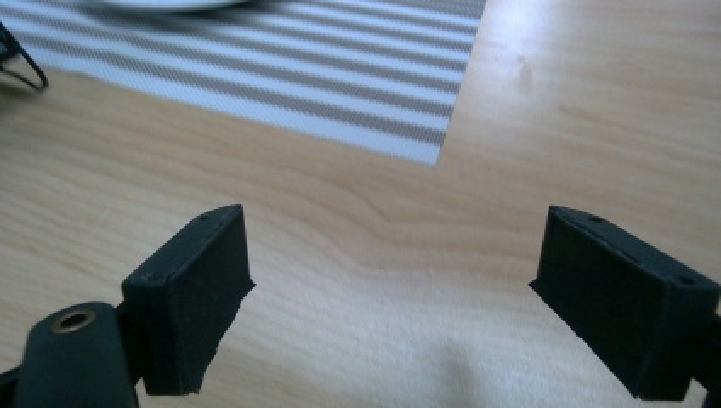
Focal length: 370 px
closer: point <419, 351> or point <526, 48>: point <419, 351>
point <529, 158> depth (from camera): 18.9 cm
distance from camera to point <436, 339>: 13.7 cm
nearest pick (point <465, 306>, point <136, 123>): point <465, 306>
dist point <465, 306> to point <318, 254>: 6.3 cm
